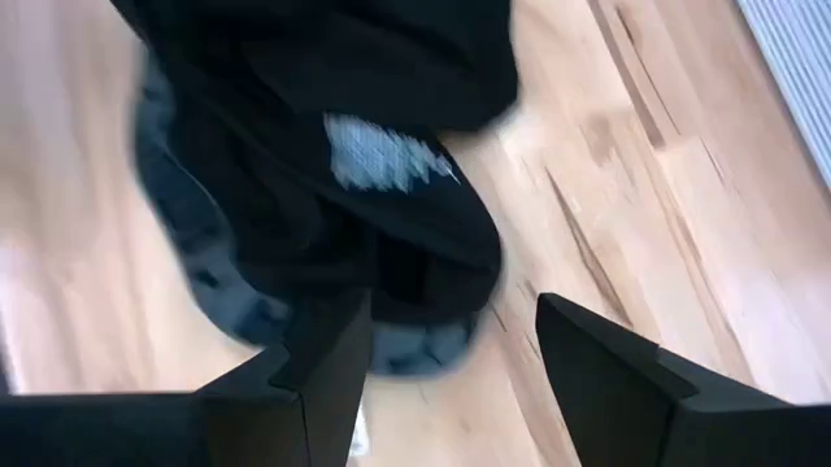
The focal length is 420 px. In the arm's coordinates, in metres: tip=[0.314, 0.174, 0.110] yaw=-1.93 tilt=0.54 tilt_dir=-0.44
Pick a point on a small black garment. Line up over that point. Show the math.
Small black garment: at (278, 66)
Where the gripper would land: (427, 311)
Offset right in the image ≈ -0.077 m
Offset up in the image ≈ 0.121 m
Image right, in the arm's axes = (cos(yaw), sin(yaw)) = (cos(-1.93), sin(-1.93)) = (-0.352, -0.936)
Image up, in the arm's axes = (-sin(yaw), cos(yaw)) = (0.936, -0.352)
Move = offset right * image right + offset up * image up = -0.077 * (-0.352, -0.936) + 0.121 * (0.936, -0.352) = (0.140, 0.029) m
Target = tip + move = (0.314, 0.174) + (0.140, 0.029) = (0.454, 0.203) m
Length of the move = sqrt(0.140^2 + 0.029^2) = 0.143 m
Already lined up (within 0.02 m)? 0.143 >= 0.02, so no
